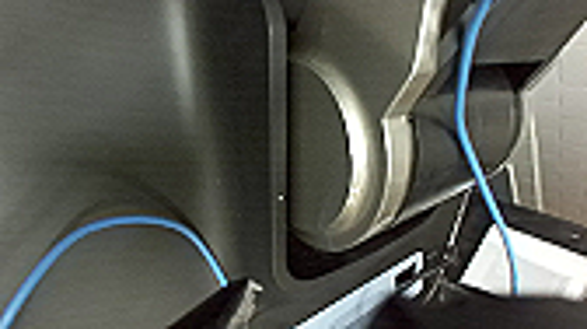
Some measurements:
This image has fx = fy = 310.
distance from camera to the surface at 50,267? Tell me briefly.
It's about 0.147 metres away.
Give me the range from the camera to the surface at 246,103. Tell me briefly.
I'd say 0.169 metres.
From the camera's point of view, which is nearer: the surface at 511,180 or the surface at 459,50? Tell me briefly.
The surface at 459,50 is closer to the camera.
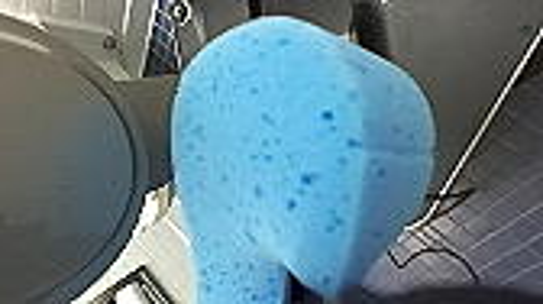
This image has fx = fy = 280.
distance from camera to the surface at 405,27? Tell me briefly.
It's about 0.385 metres away.
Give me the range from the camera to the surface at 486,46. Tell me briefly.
I'd say 0.342 metres.
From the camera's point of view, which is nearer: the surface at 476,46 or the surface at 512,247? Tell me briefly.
The surface at 476,46 is closer to the camera.
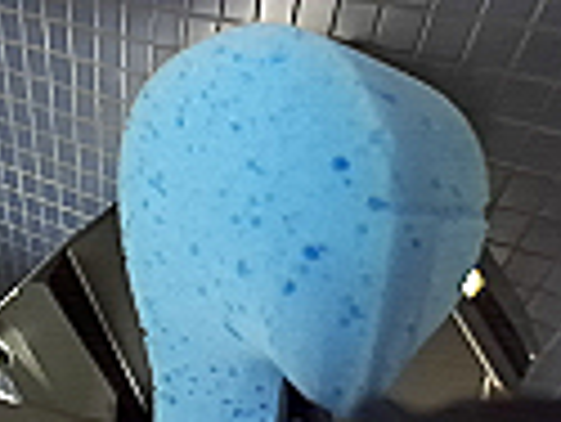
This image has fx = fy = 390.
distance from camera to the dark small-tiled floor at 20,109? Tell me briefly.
It's about 0.725 metres away.
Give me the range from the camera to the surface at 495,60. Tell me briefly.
I'd say 0.482 metres.
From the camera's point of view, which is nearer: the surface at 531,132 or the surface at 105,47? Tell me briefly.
The surface at 531,132 is closer to the camera.
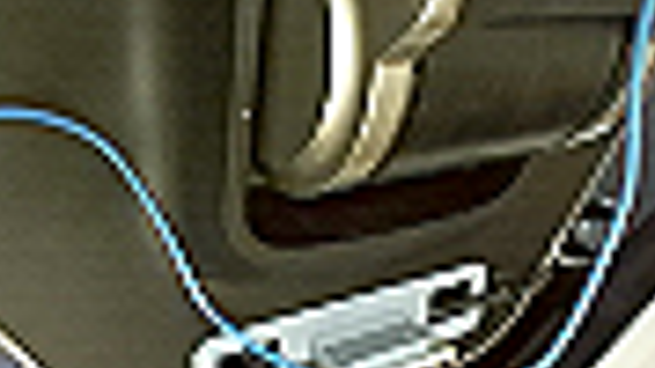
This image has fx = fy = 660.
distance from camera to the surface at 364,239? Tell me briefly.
It's about 0.356 metres away.
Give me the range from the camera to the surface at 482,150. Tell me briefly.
I'd say 0.304 metres.
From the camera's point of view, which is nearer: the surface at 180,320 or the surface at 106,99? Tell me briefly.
The surface at 106,99 is closer to the camera.
